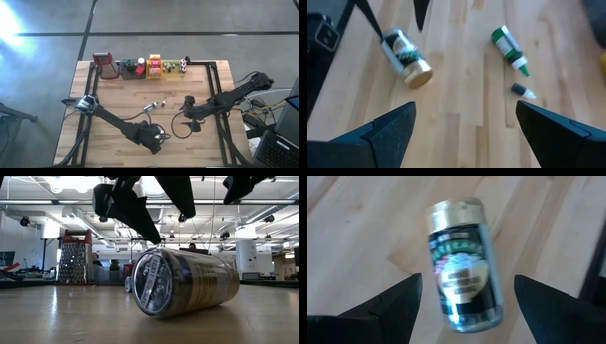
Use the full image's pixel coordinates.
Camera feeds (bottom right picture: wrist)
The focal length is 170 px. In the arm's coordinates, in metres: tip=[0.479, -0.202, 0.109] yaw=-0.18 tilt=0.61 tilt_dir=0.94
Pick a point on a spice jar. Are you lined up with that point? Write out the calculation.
Spice jar: at (462, 262)
Spot straight below the gripper: (456, 281)
Error right in the image: about 0.004 m
Error up in the image: about 0.015 m
Image right, in the arm's axes = (cos(yaw), sin(yaw)) = (cos(-0.18), sin(-0.18)) = (0.984, -0.179)
Image up, in the arm's axes = (-sin(yaw), cos(yaw)) = (0.179, 0.984)
Move = error right * image right + error up * image up = 0.004 * (0.984, -0.179) + 0.015 * (0.179, 0.984) = (0.007, 0.014) m
Goal = tip + move = (0.479, -0.202) + (0.007, 0.014) = (0.486, -0.188) m
Distance to move = sqrt(0.007^2 + 0.014^2) = 0.016 m
Lined up (within 0.02 m)? 0.016 < 0.02, so yes
